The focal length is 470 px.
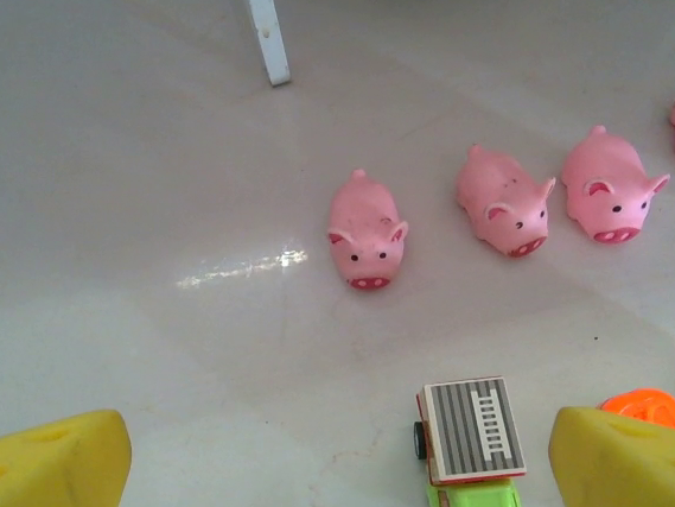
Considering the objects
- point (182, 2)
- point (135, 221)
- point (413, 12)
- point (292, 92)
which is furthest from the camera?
point (182, 2)

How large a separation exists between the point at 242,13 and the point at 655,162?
251mm

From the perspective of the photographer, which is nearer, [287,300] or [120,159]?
[287,300]

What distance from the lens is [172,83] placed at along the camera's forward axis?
0.274 meters

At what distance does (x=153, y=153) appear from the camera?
0.250m

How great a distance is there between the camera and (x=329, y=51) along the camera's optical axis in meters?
0.277

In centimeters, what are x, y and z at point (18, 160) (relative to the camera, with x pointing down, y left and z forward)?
(-5.1, 17.7, 25.5)

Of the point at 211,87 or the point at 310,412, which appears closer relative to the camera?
the point at 310,412

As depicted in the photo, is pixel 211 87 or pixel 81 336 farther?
pixel 211 87

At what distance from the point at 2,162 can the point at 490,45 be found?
283 millimetres

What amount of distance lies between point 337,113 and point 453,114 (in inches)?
2.42

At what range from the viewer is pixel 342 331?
196 mm

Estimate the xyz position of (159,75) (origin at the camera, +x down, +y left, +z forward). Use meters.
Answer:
(-0.107, 0.107, 0.278)

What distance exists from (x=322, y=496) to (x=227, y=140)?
7.02 inches

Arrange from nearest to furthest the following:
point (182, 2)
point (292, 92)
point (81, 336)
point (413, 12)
point (81, 336) → point (292, 92) → point (413, 12) → point (182, 2)

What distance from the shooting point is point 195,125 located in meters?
0.257

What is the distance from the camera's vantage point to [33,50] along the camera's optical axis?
299 mm

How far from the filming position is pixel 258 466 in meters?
0.173

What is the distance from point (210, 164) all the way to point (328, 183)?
64 mm

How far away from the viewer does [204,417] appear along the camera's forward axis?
0.601 ft

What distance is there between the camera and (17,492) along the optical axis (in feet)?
0.207

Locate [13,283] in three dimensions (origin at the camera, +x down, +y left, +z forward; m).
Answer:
(0.014, 0.155, 0.218)
